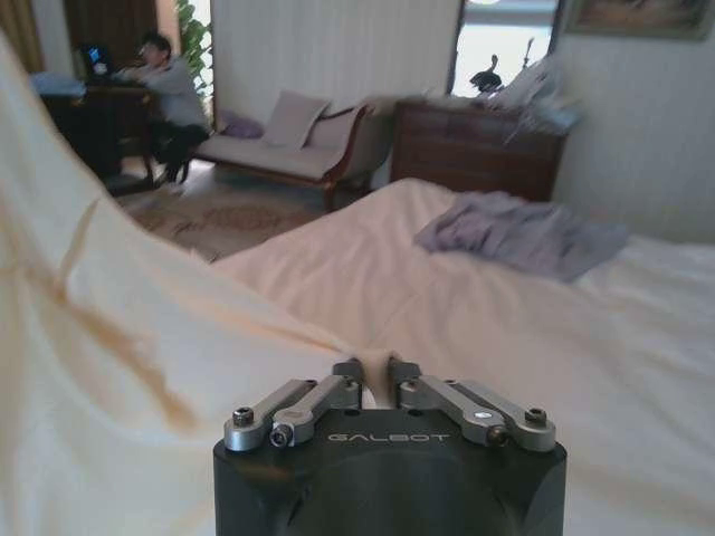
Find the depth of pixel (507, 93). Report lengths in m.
2.87
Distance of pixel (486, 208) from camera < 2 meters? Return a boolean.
True
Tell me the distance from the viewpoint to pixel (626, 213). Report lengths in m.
3.10
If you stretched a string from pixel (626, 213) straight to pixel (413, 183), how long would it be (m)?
2.21
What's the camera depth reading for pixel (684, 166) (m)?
2.87
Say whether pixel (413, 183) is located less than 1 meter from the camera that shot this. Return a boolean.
False
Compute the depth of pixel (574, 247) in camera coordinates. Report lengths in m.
1.15
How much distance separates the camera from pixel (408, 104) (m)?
3.06
